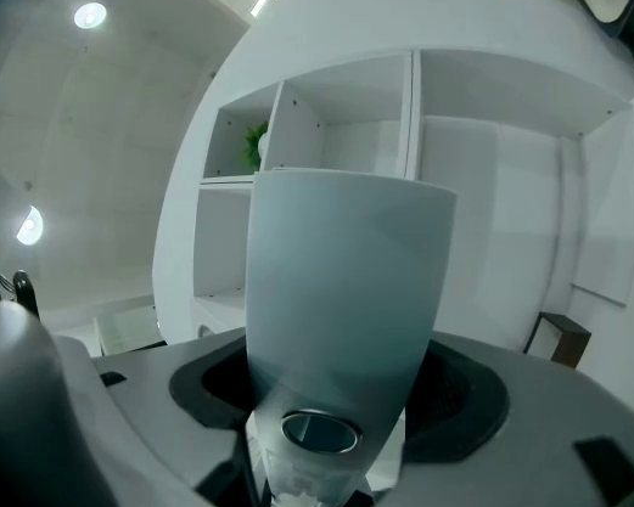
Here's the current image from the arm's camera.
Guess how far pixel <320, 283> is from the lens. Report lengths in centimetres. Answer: 6.3 centimetres
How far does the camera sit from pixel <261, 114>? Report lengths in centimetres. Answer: 51.7 centimetres
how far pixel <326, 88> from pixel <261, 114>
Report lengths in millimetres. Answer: 278 millimetres
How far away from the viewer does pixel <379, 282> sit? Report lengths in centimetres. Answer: 6.1 centimetres
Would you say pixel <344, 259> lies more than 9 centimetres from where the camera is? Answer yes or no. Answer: No
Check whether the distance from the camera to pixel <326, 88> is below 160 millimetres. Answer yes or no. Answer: No
